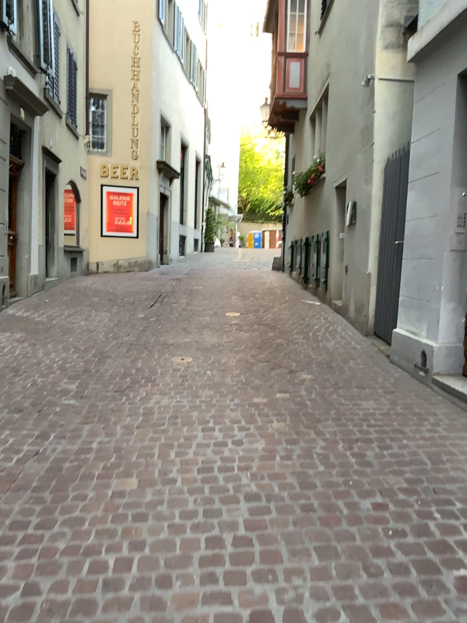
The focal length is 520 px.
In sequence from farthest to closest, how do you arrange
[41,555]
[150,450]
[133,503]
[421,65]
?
1. [421,65]
2. [150,450]
3. [133,503]
4. [41,555]

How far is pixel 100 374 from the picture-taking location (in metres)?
4.44

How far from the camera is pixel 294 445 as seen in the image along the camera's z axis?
3025 millimetres

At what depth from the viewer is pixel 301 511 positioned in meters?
2.32

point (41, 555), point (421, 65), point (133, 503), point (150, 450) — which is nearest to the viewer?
point (41, 555)

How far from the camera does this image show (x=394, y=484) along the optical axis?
2561mm

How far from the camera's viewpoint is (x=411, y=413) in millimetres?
3539

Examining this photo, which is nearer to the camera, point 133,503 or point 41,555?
point 41,555

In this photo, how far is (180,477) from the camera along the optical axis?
2656 mm

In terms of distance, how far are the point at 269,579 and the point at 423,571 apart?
0.57m

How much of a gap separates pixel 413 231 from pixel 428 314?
0.80m

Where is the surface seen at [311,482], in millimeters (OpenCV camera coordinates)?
(395, 888, 2586)

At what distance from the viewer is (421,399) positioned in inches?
152

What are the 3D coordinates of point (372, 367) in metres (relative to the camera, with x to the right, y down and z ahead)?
(1.29, 0.58, 4.76)

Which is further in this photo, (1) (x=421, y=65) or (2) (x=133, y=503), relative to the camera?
(1) (x=421, y=65)

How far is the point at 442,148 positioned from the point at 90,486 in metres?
3.65

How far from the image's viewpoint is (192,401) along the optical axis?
3.82 metres

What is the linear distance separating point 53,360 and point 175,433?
2.06 meters

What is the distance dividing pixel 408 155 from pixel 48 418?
3.77 meters

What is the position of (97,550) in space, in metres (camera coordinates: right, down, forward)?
(-0.54, 0.98, 2.07)

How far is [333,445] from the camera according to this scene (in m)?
3.02

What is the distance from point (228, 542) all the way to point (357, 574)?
516mm
